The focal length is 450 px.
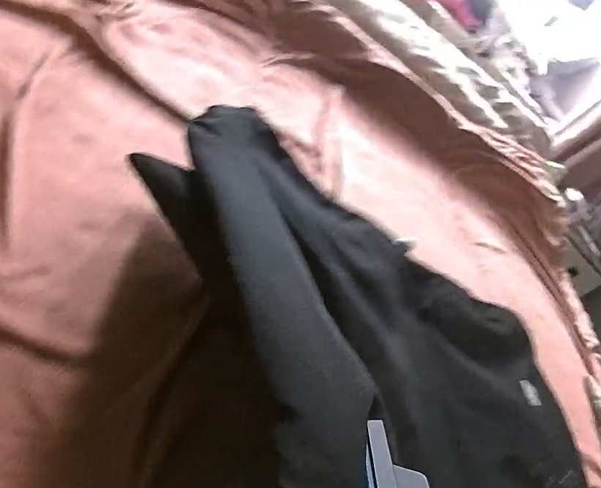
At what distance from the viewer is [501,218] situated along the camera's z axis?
869mm

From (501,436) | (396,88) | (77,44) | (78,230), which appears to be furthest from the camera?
(396,88)

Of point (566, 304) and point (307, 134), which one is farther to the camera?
point (566, 304)

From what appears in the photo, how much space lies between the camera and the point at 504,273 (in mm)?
705

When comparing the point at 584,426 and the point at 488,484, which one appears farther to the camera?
the point at 584,426

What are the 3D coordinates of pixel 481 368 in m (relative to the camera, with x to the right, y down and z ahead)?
(0.172, 0.115, 0.390)

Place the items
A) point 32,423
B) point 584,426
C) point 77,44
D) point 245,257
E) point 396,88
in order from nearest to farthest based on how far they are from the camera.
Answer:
point 245,257, point 32,423, point 77,44, point 584,426, point 396,88

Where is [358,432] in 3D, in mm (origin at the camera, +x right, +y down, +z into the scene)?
(13, 43, 97)

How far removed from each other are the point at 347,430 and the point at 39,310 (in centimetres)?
19.2

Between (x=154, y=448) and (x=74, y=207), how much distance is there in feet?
0.544

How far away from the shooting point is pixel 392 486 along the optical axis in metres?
0.079

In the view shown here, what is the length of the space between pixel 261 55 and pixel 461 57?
75.6cm

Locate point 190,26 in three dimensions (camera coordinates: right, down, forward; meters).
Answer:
(-0.158, -0.314, 0.576)

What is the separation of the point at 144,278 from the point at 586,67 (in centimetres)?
240.1

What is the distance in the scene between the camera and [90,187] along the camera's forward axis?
29.4cm

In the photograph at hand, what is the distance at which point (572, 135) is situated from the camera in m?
1.635

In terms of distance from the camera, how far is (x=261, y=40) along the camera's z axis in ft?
2.255

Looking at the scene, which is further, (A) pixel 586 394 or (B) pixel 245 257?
(A) pixel 586 394

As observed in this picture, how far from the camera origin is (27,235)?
0.236 metres

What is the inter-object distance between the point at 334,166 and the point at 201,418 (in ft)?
1.238

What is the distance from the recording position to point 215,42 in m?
0.588

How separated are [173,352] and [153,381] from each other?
2.5 cm

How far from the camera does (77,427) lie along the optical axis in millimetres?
187
